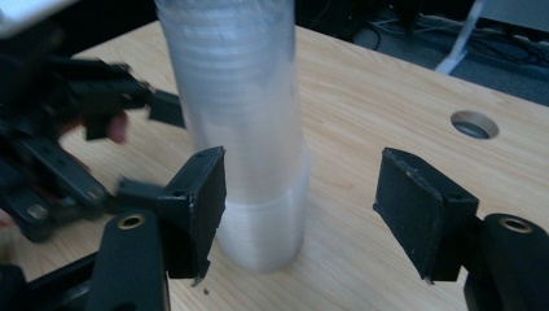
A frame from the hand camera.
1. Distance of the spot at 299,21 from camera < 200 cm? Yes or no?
yes
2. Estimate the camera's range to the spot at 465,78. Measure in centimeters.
approx. 141.3 cm
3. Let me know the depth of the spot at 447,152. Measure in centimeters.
approx. 29.6 cm
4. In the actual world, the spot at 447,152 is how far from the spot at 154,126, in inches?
approx. 13.0 in
